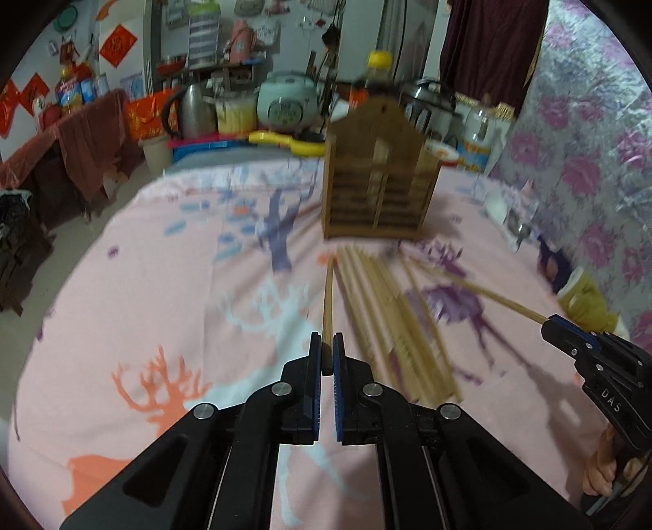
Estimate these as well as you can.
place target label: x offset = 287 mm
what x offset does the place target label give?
The x offset is 287 mm.
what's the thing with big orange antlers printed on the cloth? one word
Deer
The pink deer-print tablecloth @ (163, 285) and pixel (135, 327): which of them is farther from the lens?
the pink deer-print tablecloth @ (163, 285)
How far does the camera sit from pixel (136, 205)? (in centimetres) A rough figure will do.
39 centimetres
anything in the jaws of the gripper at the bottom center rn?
A thin wooden stick
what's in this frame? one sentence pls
A black gripper pinches a thin wooden stick over a cloth-covered table with a bundle of similar sticks and a slatted wooden container, with kitchen items in the background.
